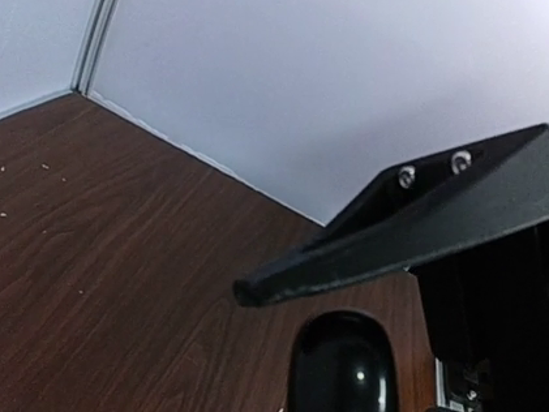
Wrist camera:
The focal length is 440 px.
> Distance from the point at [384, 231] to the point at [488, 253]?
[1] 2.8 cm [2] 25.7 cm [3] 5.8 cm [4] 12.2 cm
[3] 5.8 cm
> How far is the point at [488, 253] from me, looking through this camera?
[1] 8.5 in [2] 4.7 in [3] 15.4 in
[2] 4.7 in
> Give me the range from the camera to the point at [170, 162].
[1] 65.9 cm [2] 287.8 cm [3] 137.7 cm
[1] 65.9 cm
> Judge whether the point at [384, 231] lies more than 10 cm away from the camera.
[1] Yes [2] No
[2] No
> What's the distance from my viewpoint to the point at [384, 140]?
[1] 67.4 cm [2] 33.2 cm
[1] 67.4 cm
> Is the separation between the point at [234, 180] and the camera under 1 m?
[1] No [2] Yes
[2] Yes
